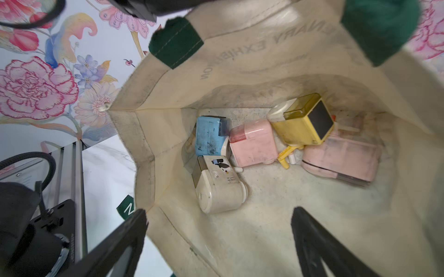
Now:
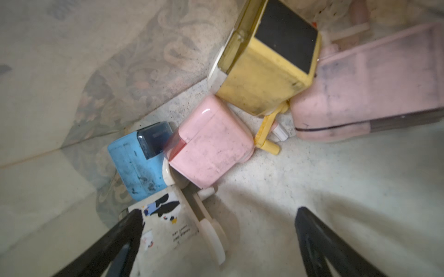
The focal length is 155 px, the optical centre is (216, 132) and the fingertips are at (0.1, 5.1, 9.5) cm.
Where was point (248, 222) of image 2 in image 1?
[257, 194]
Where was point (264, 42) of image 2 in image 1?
[309, 119]
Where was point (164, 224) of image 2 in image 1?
[223, 172]
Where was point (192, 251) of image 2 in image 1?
[235, 188]
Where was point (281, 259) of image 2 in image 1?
[270, 215]
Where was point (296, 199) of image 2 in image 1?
[288, 194]
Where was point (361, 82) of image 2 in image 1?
[341, 154]
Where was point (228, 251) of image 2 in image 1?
[243, 202]
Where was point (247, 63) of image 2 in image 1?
[298, 122]
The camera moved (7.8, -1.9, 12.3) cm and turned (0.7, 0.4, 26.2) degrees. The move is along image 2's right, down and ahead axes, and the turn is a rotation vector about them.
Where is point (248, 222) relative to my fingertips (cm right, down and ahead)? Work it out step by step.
Match in image 1: (257, 194)
Lens distortion: small
Without the rotation = (257, 194) rotated by (-0.7, -0.4, -26.2) degrees = (280, 172)
Disparity in y = 172 - 222 = -50 px
Pixels from centre = 172 - 132 = 40 px
Depth = (focal length × move down - pixels from centre × move ahead) / disparity = (155 × (-1.9) - 40 × 12.3) / (-50) = (-294.5 - 492) / (-50) = -786.5 / (-50) = 15.7 cm
Right of the camera ≈ 3.2 cm
Down from the camera ≈ 8.5 cm
Offset = (right, down, depth) - fingertips = (3.2, 8.5, 15.7) - (0.1, 5.1, 9.5) = (3.1, 3.4, 6.2) cm
Would the fingertips close on that exact spot? no
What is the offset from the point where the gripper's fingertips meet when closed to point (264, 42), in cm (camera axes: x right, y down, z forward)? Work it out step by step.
Match in image 1: (309, 119)
Lens distortion: small, but non-square pixels can throw off triangulation
Depth ≈ 9.4 cm
Right of the camera ≈ 2.9 cm
Down from the camera ≈ -5.1 cm
Offset = (right, down, depth) - fingertips = (2.9, -5.1, 9.4) - (0.1, 5.1, 9.5) = (2.8, -10.2, -0.1) cm
Would the fingertips close on that exact spot? no
